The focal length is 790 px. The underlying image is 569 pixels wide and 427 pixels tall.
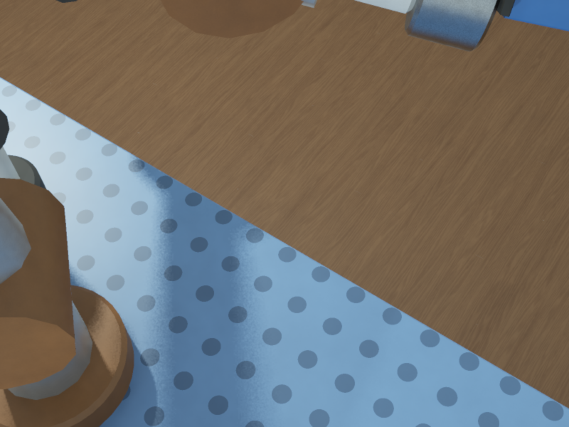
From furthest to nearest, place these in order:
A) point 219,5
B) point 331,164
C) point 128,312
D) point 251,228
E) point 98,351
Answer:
point 331,164
point 251,228
point 128,312
point 98,351
point 219,5

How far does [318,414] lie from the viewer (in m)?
0.636

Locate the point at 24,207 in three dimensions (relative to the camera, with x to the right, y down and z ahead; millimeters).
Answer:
(-176, -4, 535)

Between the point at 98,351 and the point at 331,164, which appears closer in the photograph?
the point at 98,351

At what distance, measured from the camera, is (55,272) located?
0.525 m

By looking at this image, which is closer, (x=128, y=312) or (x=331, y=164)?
(x=128, y=312)

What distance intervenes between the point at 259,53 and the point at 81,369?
1487 mm

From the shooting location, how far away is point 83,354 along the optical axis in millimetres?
618

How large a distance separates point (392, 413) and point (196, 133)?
1315mm

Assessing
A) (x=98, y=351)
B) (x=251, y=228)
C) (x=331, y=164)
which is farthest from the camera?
(x=331, y=164)

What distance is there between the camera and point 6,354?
1.696 ft

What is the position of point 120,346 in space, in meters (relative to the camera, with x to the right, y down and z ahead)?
(-0.133, 0.108, 0.640)

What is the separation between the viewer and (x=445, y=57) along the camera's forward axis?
197.0 centimetres

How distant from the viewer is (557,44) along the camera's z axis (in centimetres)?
197.7

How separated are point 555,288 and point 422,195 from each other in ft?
1.115

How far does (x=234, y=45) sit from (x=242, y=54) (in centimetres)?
3.9

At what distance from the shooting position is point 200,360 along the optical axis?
66.8 cm

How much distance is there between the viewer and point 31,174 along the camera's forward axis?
74.6 centimetres

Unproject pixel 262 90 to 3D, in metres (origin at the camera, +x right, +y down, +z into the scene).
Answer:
(-0.055, -0.303, 1.936)

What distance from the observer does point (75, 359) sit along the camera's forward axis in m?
0.608

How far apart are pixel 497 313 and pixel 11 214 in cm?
122.9

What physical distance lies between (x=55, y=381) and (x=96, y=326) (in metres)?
0.063

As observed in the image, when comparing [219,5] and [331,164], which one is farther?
[331,164]
